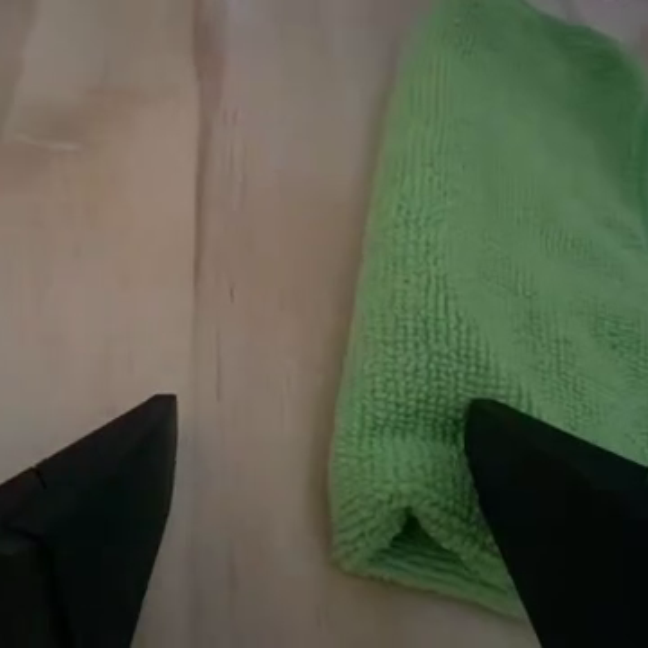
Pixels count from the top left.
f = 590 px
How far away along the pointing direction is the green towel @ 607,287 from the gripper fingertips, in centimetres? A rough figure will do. I'd say 5 cm.
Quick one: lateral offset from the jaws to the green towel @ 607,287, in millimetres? I'd say 75 mm right.
